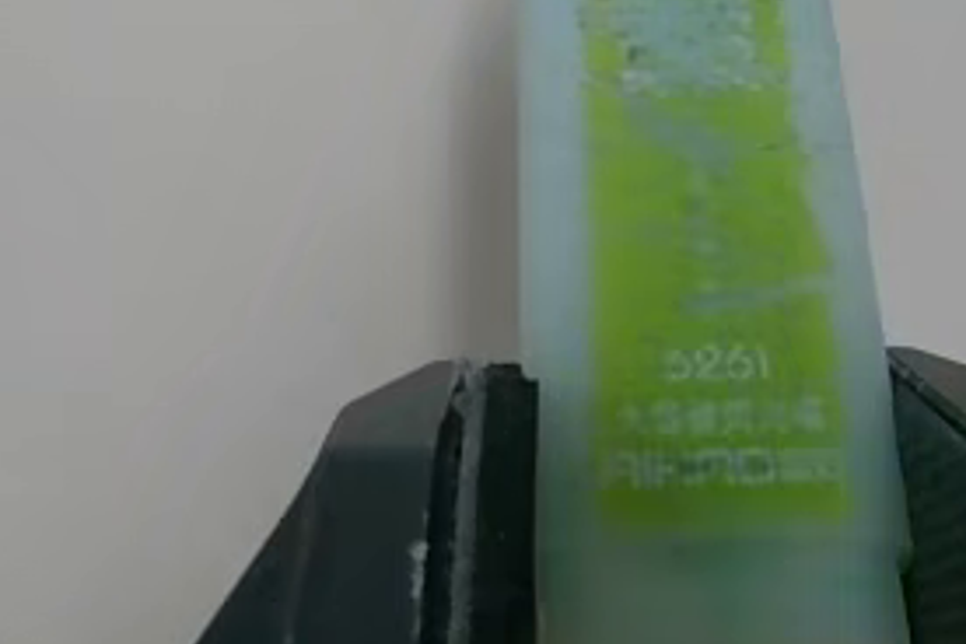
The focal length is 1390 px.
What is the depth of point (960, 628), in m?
0.075
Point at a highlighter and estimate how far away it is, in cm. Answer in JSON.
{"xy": [694, 131], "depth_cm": 9.7}
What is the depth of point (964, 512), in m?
0.076
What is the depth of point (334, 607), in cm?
6.7
